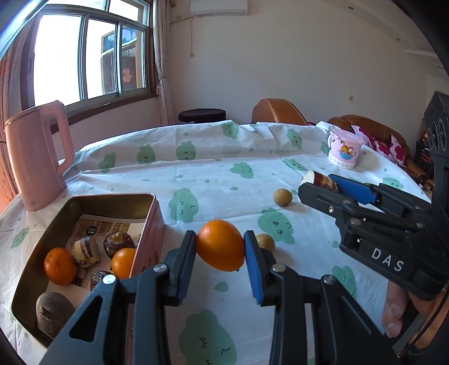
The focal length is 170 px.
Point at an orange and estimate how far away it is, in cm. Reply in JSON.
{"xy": [220, 244], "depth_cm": 10.6}
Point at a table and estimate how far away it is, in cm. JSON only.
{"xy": [213, 168], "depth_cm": 33.4}
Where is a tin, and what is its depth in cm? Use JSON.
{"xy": [152, 213], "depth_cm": 16.8}
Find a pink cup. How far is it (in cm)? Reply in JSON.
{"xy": [343, 150], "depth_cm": 33.9}
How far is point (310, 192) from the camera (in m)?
0.124
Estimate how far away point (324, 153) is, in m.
0.421
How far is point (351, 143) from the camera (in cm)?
31.7
